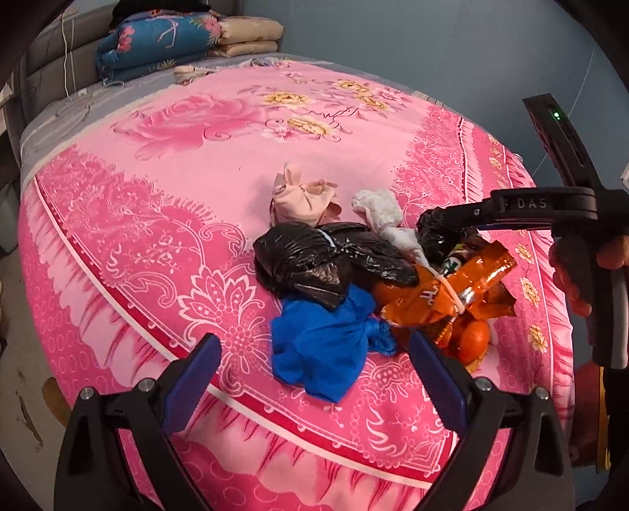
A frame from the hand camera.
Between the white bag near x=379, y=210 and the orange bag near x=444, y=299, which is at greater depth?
The white bag

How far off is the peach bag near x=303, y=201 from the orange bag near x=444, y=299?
13.5 centimeters

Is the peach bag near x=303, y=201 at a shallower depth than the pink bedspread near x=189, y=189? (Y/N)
Y

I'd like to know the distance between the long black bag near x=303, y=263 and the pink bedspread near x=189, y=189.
17.5 centimeters

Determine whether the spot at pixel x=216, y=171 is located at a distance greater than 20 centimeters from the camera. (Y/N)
Y

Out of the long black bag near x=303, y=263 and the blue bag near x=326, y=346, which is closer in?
The blue bag

